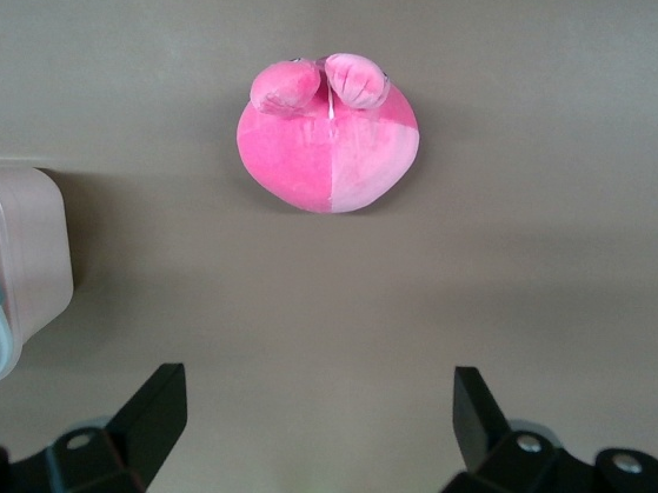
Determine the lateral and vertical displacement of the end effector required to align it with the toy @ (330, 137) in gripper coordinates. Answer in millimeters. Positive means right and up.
[-9, 98]
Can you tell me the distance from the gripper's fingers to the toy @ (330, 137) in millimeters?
269
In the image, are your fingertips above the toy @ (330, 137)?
no
